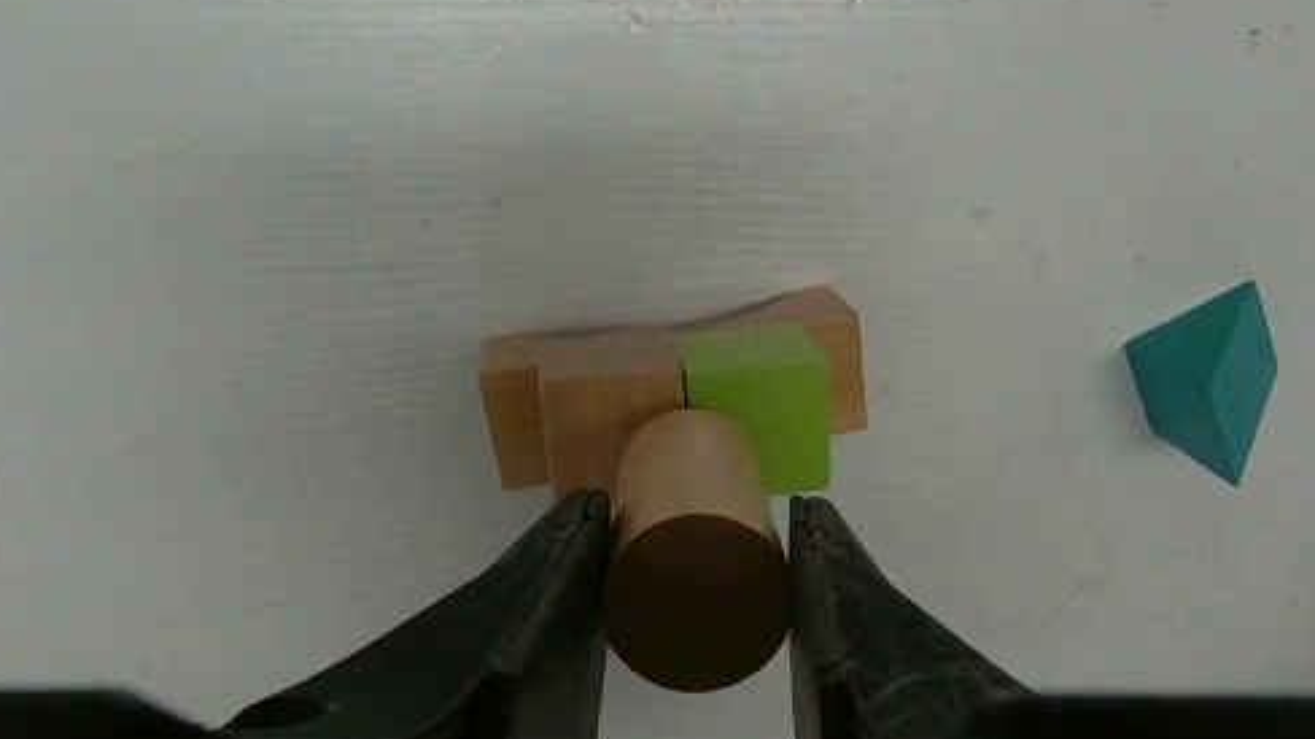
### To get the tan cylinder to the teal block at column 1200, row 365, which way does it have to go in the frame: down or up?
up

### From the camera's point of view, does the teal block at column 1200, row 365 need to move closer or farther to get to the tan cylinder?
closer

### To reach the lime-green block at column 763, row 378, which way would the teal block at column 1200, row 365 need to slide across the image, right or left?
left

